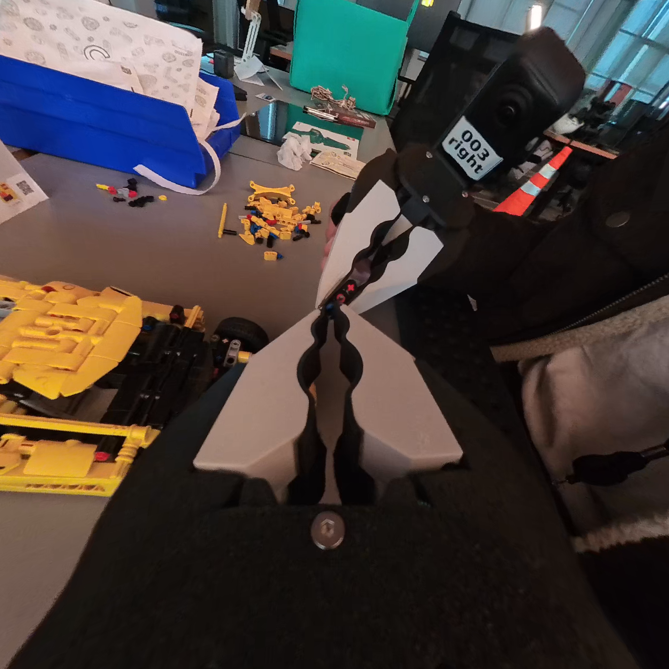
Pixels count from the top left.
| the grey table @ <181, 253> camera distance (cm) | 31.8 |
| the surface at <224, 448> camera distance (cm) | 6.7 |
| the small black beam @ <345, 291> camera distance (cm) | 15.7 |
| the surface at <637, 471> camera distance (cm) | 21.4 |
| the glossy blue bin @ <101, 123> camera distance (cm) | 34.9 |
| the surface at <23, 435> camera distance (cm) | 13.8 |
